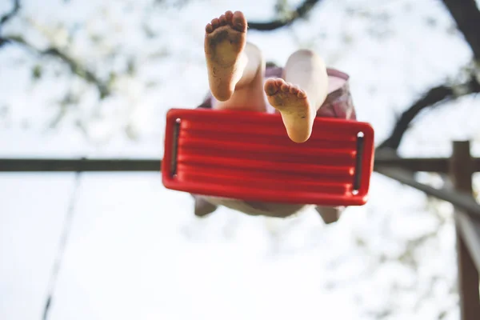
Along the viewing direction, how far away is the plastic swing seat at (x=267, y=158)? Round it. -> 1.5 m
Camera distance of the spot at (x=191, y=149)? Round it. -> 1.6 m
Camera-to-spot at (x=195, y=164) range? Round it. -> 1.6 m
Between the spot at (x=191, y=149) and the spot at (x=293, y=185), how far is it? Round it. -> 0.2 m
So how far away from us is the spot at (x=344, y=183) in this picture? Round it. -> 1.6 m
